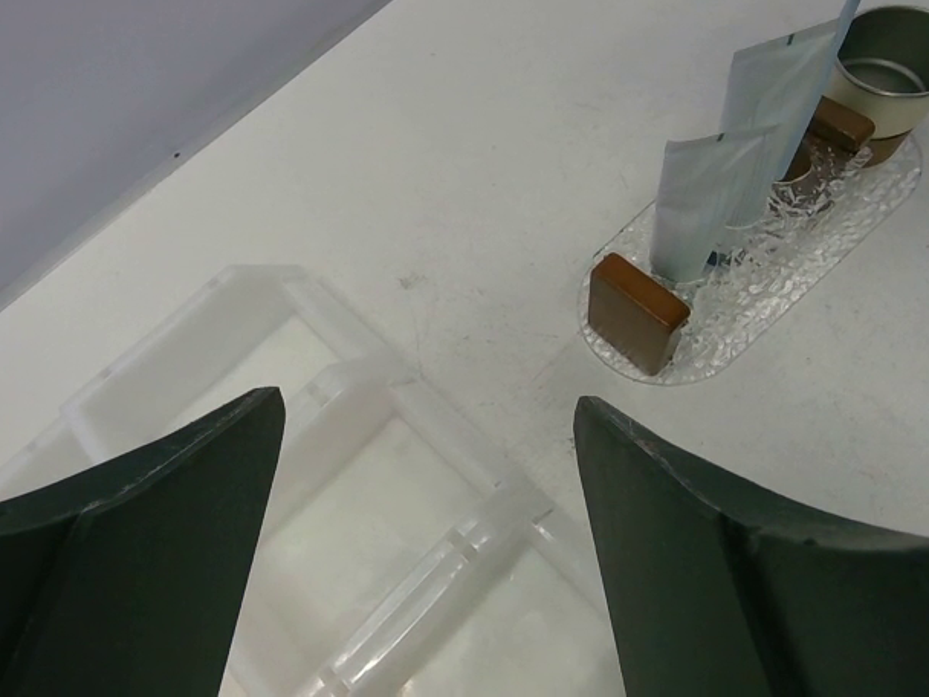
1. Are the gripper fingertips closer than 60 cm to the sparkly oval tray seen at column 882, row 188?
Yes.
